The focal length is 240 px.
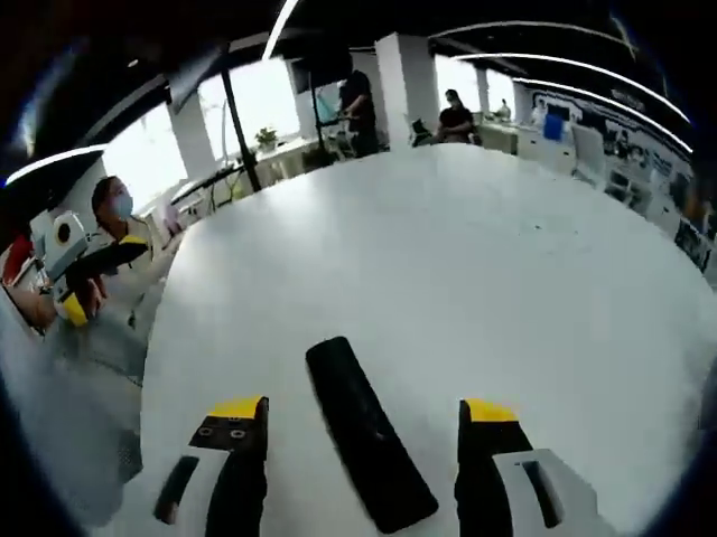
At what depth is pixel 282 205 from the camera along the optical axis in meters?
0.523

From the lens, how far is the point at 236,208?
0.609m

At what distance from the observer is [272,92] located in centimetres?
256.1

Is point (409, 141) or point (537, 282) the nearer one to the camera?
point (537, 282)

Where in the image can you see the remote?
(364, 442)

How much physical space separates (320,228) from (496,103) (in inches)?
224.09

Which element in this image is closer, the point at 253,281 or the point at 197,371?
the point at 197,371

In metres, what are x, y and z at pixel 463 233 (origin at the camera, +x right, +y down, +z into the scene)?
(0.144, -0.073, 0.303)

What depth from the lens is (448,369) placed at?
0.165 m

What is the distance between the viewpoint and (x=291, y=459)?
12.9cm

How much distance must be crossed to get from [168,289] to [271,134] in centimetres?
257.0

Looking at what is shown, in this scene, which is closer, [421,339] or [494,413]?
[494,413]

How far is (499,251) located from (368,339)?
20.1 centimetres

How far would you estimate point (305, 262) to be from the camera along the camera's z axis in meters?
0.311

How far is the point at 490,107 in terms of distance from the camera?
3.482 m

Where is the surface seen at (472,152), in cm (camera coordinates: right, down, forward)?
(43.2, -51.1, 73.3)

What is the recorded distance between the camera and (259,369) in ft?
0.632

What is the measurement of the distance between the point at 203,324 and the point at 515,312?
1.155 ft
